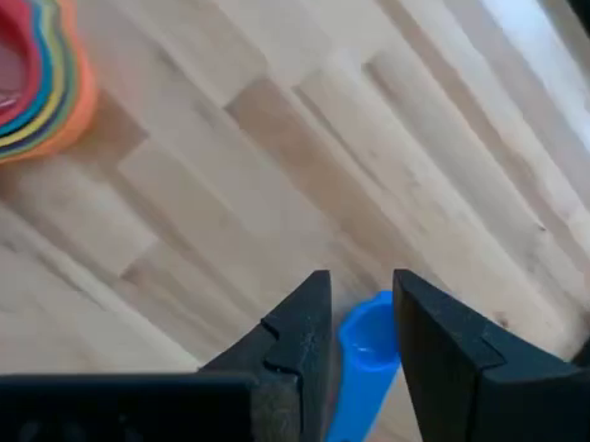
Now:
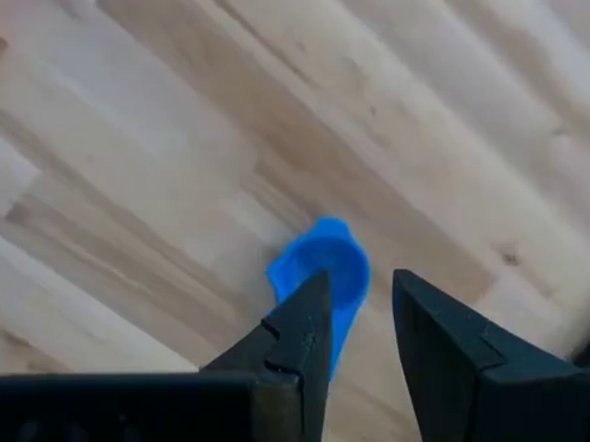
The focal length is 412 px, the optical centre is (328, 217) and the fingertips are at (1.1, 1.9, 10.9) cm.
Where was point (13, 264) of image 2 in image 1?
[120, 317]
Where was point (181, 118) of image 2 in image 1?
[279, 205]
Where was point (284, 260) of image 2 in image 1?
[348, 325]
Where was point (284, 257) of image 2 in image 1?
[347, 323]
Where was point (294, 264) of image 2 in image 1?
[355, 329]
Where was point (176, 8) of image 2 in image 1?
[285, 117]
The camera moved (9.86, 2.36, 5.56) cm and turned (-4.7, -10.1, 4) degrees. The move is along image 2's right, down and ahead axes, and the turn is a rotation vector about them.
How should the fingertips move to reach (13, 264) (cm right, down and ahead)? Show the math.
In image 1: (120, 317)
Lens distortion: small
Corrected for the turn = (120, 317) rotated by (4.7, 10.1, -4) degrees = (213, 287)
Shift in x = 213 - 13 = 200 px
Pixels from centre = 213 - 328 = -115 px
Depth = (focal length · move right - pixels from centre · move ahead) / shift = (412 · 9.86 - (-115) · 5.56) / 200 = (4062.32 - (-639.4)) / 200 = 4701.72 / 200 = 23.5 cm
Right of the camera ≈ -18.2 cm
Down from the camera ≈ 2.7 cm
From the fingertips = (right, down, depth) - fingertips = (-18.2, 2.7, 23.5) - (1.1, 1.9, 10.9) = (-19.3, 0.8, 12.6) cm
Would the fingertips close on that exact spot? no
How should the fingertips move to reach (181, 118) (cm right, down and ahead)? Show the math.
In image 1: (279, 205)
Lens distortion: small
Corrected for the turn = (279, 205) rotated by (4.7, 10.1, -4) degrees = (350, 172)
Shift in x = 350 - 181 = 169 px
Pixels from centre = 350 - 328 = 22 px
Depth = (focal length · move right - pixels from centre · move ahead) / shift = (412 · 9.86 - 22 · 5.56) / 169 = (4062.32 - 122.32) / 169 = 3940 / 169 = 23.3 cm
Right of the camera = (x - centre x) · depth / focal length = (181 - 328) · 23.3 / 412 = -8.3 cm
Down from the camera = (y - centre y) · depth / focal length = (118 - 217) · 23.3 / 412 = -5.6 cm
From the fingertips = (right, down, depth) - fingertips = (-8.3, -5.6, 23.3) - (1.1, 1.9, 10.9) = (-9.4, -7.5, 12.4) cm
Would the fingertips close on that exact spot? no
